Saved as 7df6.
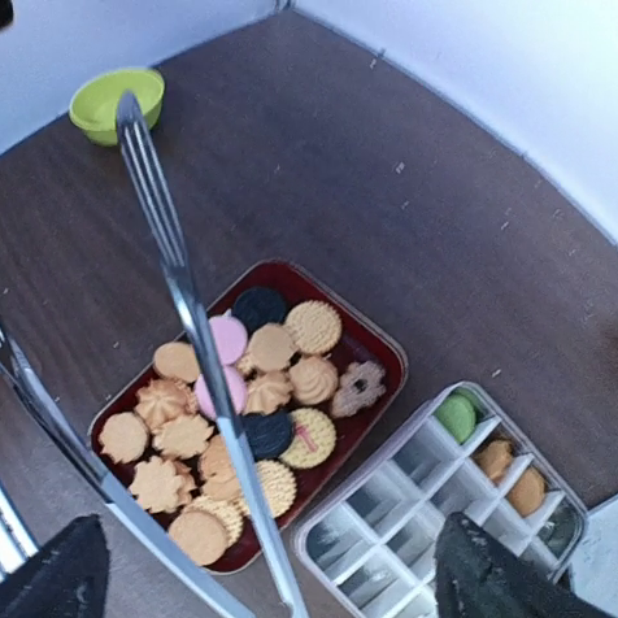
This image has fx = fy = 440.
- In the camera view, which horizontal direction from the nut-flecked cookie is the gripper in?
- Right.
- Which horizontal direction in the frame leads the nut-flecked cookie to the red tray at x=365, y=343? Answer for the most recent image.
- Right.
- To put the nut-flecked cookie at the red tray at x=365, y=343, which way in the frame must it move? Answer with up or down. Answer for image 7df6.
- Up.
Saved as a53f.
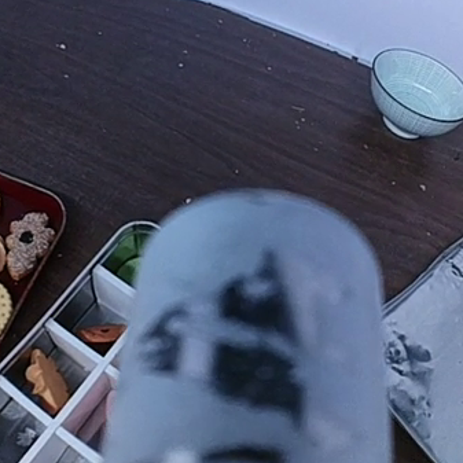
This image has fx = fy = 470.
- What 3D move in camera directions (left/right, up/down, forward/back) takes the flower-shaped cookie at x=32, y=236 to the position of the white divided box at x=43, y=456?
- Right by 5 cm, down by 11 cm, back by 11 cm.
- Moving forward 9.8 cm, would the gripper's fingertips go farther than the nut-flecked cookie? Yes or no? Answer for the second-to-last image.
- No.
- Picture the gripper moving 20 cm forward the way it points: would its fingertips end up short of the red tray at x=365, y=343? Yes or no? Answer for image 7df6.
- Yes.
